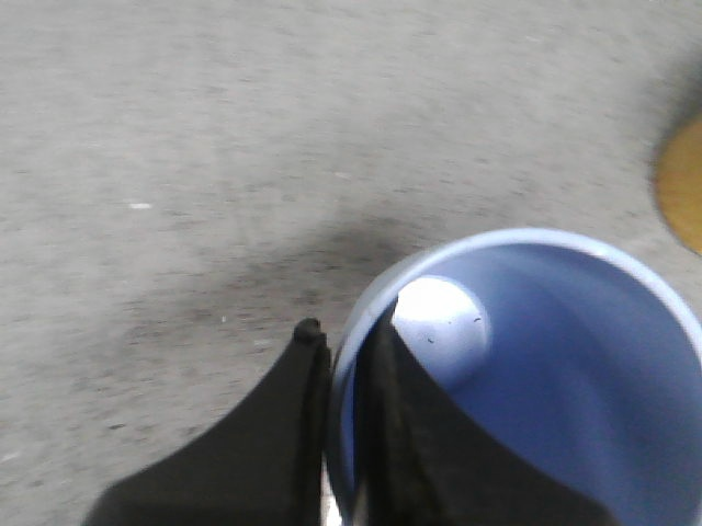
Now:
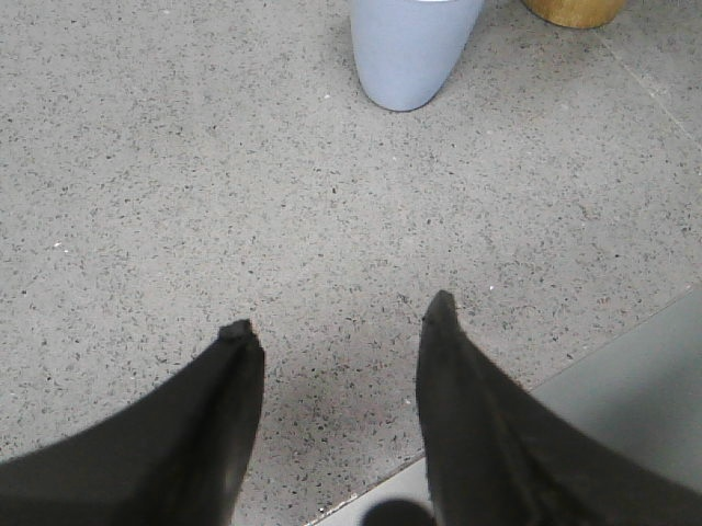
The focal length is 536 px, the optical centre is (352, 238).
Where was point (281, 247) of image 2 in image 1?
out of view
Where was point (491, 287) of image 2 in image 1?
out of view
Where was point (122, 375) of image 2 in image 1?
out of view
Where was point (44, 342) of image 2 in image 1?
out of view
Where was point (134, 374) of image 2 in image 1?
out of view
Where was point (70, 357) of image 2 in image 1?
out of view
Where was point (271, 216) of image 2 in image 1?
out of view
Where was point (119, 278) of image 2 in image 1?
out of view
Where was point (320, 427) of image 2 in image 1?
out of view
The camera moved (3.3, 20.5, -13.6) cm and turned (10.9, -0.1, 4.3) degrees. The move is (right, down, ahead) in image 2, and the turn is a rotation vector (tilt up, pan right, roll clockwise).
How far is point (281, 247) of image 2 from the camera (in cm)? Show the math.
Same point in image 1: out of view, so can't triangulate
Depth by eye ≈ 32.1 cm
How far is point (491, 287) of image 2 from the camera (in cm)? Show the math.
Same point in image 1: out of view, so can't triangulate
Depth by eye ≈ 31.7 cm
